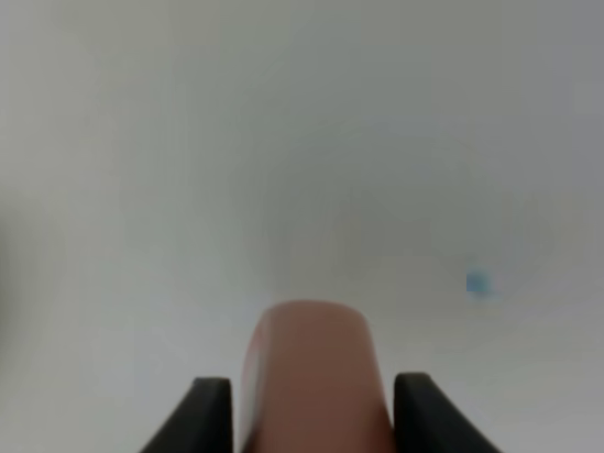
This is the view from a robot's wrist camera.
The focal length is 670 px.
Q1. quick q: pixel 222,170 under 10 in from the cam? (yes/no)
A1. Yes.

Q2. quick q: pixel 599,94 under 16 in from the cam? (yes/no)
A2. Yes.

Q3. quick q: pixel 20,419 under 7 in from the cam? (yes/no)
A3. No.

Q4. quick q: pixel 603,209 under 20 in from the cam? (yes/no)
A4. Yes.

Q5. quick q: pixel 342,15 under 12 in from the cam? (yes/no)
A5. Yes.

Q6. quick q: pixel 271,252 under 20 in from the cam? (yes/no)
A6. Yes.

